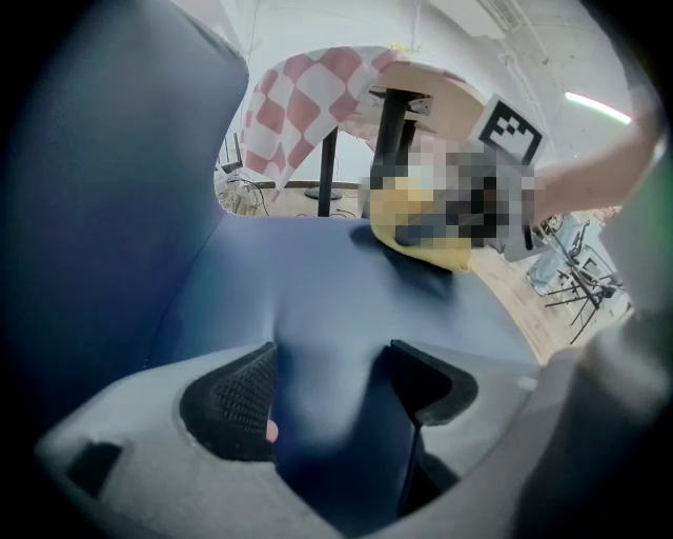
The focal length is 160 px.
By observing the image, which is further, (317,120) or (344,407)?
(317,120)

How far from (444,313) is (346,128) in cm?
108.5

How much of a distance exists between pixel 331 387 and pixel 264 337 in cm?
6.0

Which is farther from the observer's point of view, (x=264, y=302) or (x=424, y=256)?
(x=424, y=256)

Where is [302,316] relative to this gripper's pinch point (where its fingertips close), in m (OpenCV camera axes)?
(-0.037, -0.013, 0.015)

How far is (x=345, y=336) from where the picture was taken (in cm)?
11.7

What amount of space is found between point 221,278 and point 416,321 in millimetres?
192

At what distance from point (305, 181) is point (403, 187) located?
1996mm

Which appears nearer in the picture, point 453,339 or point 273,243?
point 453,339

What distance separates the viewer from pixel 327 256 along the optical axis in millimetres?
184

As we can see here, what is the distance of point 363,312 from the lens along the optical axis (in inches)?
5.30

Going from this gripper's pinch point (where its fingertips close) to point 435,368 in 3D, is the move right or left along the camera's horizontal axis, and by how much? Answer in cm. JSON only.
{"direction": "right", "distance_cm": 3.2}

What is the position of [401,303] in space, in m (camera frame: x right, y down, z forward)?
(0.061, 0.036, 0.145)

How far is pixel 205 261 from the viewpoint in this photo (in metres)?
0.150

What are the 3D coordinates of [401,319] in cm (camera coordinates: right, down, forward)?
(5.7, 4.7, 13.2)

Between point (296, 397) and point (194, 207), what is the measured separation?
8.46 inches

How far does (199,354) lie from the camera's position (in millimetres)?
86

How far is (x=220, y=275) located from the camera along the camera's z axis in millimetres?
141

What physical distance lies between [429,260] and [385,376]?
14.3 cm

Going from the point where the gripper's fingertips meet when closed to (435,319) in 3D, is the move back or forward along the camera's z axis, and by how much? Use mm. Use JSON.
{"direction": "forward", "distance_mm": 25}

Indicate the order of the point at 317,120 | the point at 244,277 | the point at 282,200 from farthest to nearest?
the point at 282,200
the point at 317,120
the point at 244,277

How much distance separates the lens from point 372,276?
0.169 meters

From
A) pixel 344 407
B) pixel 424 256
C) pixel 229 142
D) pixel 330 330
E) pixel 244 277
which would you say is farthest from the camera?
pixel 229 142

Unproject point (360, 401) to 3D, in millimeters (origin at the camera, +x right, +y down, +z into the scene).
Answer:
(15, 87, 84)

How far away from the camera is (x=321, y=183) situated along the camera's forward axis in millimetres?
879

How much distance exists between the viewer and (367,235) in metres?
0.230

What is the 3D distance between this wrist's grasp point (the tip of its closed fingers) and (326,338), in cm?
1.7
